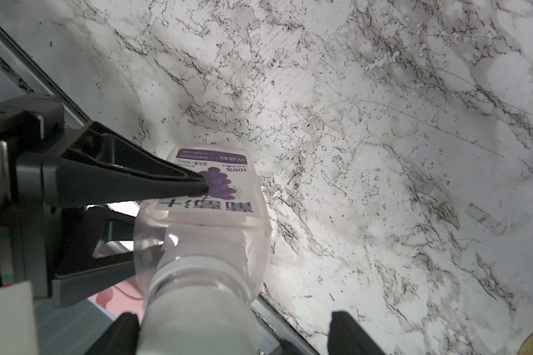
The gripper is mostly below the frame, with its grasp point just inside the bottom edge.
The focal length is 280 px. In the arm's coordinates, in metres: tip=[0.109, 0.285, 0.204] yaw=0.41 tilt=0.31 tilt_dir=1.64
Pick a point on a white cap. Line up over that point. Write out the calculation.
White cap: at (197, 354)
Going straight down, the gripper lands at: (240, 332)
Offset right in the picture ≈ -0.013 m
Offset up in the picture ≈ -0.001 m
Picture right, in the arm's axes = (cos(yaw), sin(yaw)) = (cos(0.41), sin(0.41)) = (0.917, 0.399)
Picture up, in the arm's axes = (-sin(yaw), cos(yaw)) = (-0.399, 0.917)
Move = offset right * picture right + offset up * picture up = -0.013 * (0.917, 0.399) + (-0.001) * (-0.399, 0.917) = (-0.012, -0.006) m
Goal = tip + move = (0.109, 0.285) + (-0.012, -0.006) = (0.097, 0.279) m
Length of the move = sqrt((-0.012)^2 + (-0.006)^2) = 0.013 m
Already lined up (within 0.02 m)? 0.013 < 0.02, so yes
